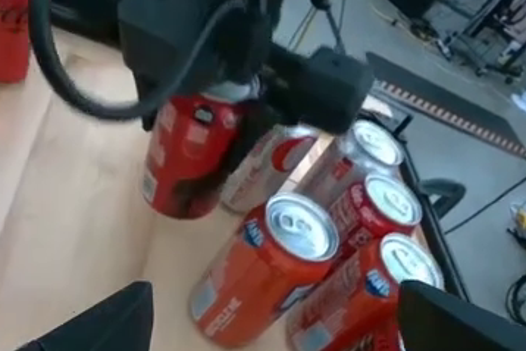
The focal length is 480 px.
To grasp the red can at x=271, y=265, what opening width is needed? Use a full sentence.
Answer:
To grasp the red can at x=271, y=265, the gripper must open about 60 millimetres.
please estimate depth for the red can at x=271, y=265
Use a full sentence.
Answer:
In this image, the depth of the red can at x=271, y=265 is roughly 296 millimetres.
